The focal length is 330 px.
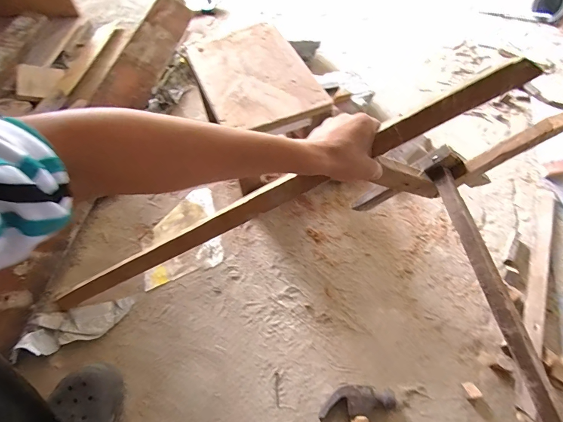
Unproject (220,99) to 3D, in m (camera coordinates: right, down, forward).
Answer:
(-0.125, -0.229, 0.671)

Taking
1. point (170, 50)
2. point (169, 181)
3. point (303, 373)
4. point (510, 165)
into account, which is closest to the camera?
point (169, 181)

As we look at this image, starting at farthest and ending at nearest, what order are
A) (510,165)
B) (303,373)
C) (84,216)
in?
(510,165) > (84,216) > (303,373)

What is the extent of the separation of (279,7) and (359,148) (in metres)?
1.165

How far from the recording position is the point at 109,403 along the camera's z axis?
52.2cm

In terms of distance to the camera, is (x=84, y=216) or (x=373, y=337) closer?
(x=373, y=337)

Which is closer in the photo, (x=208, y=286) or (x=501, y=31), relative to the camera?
(x=208, y=286)

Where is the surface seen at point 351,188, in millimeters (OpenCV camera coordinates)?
(172, -56, 802)

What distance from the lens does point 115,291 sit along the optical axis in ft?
2.181

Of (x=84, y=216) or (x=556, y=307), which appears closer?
(x=556, y=307)

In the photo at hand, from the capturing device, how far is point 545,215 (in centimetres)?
74.1

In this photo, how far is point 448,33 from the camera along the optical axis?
1160 mm

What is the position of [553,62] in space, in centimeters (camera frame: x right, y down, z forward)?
(87.6, -47.9, 105.1)

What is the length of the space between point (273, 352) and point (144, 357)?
24.3 cm

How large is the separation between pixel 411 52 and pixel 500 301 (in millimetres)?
964

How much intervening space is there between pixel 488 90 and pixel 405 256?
1.408 ft

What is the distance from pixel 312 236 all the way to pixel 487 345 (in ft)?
1.288

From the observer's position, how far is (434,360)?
602 mm

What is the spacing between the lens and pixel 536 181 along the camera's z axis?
0.796 meters

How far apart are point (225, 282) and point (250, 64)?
1.591 ft

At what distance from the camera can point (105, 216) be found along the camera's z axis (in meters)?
0.776

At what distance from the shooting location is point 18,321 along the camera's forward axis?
2.032 feet

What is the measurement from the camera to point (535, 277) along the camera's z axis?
653 mm
